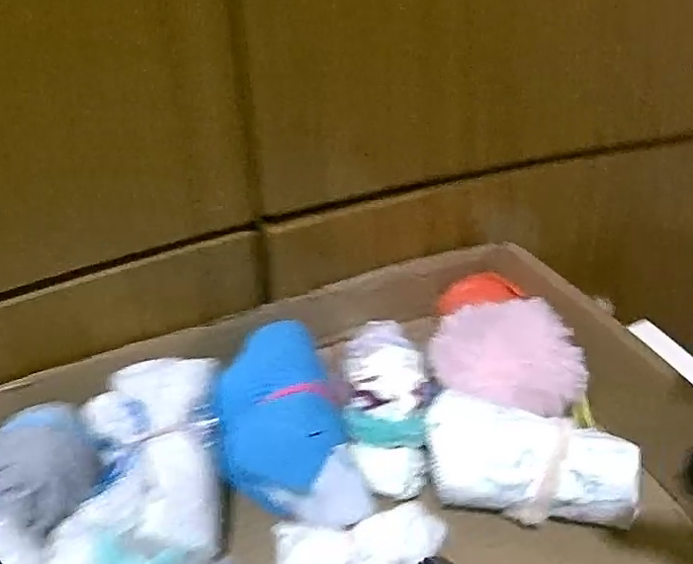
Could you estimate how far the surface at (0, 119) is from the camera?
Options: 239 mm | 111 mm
239 mm

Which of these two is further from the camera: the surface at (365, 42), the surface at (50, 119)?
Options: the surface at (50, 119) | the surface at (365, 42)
the surface at (365, 42)

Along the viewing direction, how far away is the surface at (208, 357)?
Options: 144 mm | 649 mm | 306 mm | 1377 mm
306 mm

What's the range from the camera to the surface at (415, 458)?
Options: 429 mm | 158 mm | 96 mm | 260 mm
260 mm

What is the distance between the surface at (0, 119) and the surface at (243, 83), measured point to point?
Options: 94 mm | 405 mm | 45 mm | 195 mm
94 mm

